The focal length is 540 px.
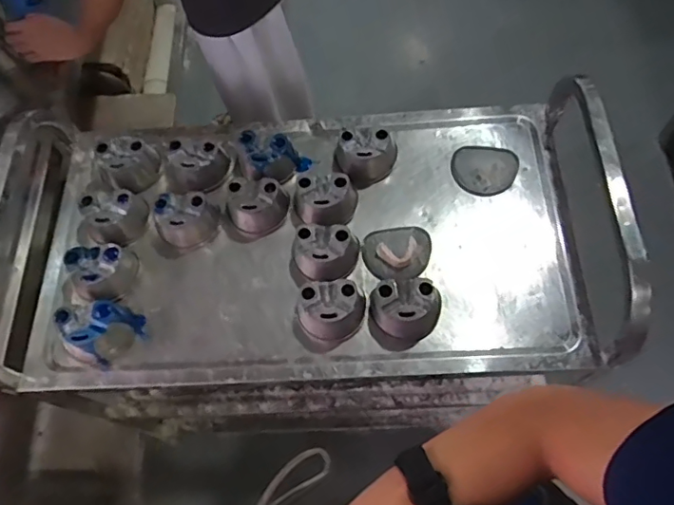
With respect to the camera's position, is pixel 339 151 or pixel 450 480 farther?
pixel 339 151

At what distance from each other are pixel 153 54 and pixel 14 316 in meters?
1.572

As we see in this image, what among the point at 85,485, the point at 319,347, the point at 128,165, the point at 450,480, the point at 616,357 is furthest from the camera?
the point at 85,485

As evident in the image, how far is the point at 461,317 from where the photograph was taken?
877 millimetres

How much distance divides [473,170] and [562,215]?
186mm

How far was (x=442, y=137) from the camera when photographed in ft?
3.444

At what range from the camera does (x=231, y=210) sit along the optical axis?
970 mm

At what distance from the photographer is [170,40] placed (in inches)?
86.25

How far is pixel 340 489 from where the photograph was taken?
1498 mm

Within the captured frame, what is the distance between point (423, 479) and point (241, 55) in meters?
0.964

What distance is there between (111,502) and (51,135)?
95.8cm

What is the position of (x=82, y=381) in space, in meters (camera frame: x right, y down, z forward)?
(-0.396, 0.201, 0.852)

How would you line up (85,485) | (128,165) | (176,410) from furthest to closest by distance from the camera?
(85,485)
(176,410)
(128,165)

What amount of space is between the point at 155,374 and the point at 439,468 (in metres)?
0.593

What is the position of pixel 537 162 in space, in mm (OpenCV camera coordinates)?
(385, -173, 1035)

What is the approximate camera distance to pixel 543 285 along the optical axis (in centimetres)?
89.4

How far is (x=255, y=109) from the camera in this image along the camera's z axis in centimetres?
121.5

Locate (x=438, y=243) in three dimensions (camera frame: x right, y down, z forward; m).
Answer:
(0.180, -0.016, 0.954)

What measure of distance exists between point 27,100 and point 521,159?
3.321 feet

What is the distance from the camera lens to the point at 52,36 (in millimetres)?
1140

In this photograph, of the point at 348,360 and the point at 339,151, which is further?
the point at 339,151

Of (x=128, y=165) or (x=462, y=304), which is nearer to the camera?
(x=462, y=304)

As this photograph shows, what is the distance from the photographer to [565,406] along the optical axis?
0.395 m
